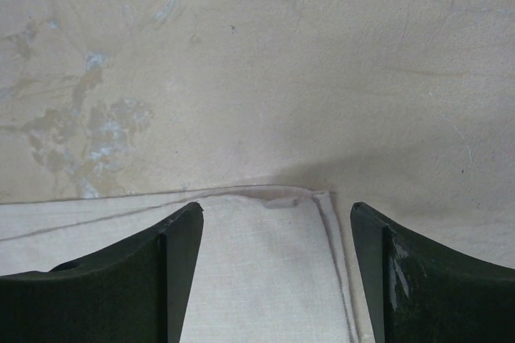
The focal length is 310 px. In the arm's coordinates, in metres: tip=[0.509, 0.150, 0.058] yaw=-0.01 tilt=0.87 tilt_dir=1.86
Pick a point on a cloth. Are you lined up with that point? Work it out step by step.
Cloth: pixel (270, 292)
Going straight down, the gripper lands at: (300, 196)
Gap right in the image: about -0.020 m
Gap up in the image: about -0.065 m
Image right, in the arm's axes = (cos(yaw), sin(yaw)) = (cos(-0.01), sin(-0.01)) = (1.000, -0.010)
Image up, in the arm's axes = (-sin(yaw), cos(yaw)) = (0.010, 1.000)
Move = gap right * image right + gap up * image up = -0.020 * (1.000, -0.010) + (-0.065) * (0.010, 1.000) = (-0.021, -0.065) m
Goal = tip + move = (0.509, 0.150) + (-0.021, -0.065) = (0.488, 0.085) m
Length of the move = sqrt((-0.021)^2 + (-0.065)^2) = 0.068 m
Lined up (within 0.02 m)? 0.068 >= 0.02, so no
